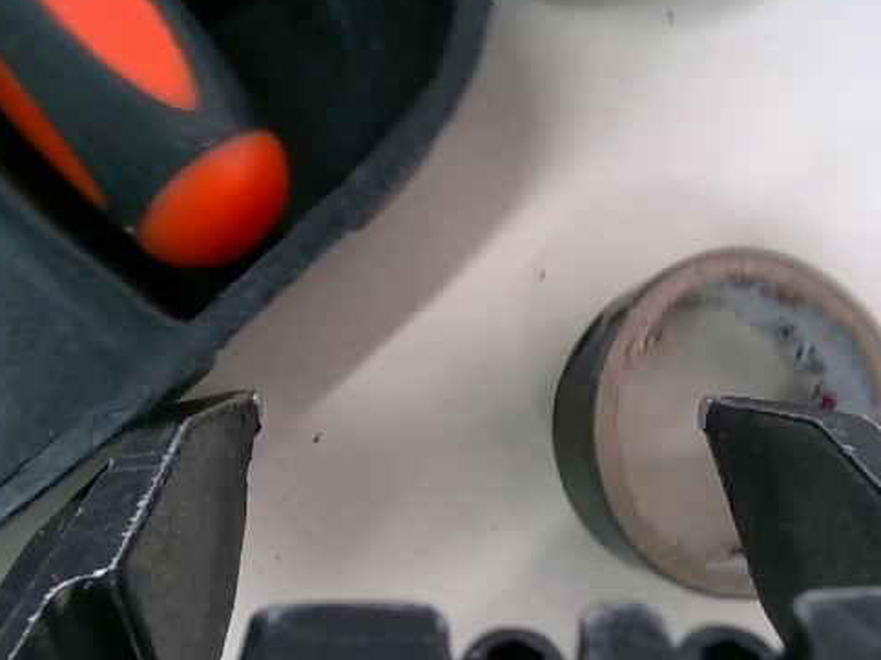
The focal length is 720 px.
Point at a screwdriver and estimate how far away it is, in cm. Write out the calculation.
Position in the image: (88, 51)
Endpoints: (31, 141), (186, 13)
Size in the image = sqrt((186 - 31)^2 + (141 - 13)^2) = 201 px
Actual size ≈ 2.7 cm
Distance = focal length * actual size / size in the image = 720 * 2.7 / 201 = 9.7 cm
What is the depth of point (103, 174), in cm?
9.3
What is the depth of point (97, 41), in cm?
9.3
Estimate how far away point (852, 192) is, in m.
0.13
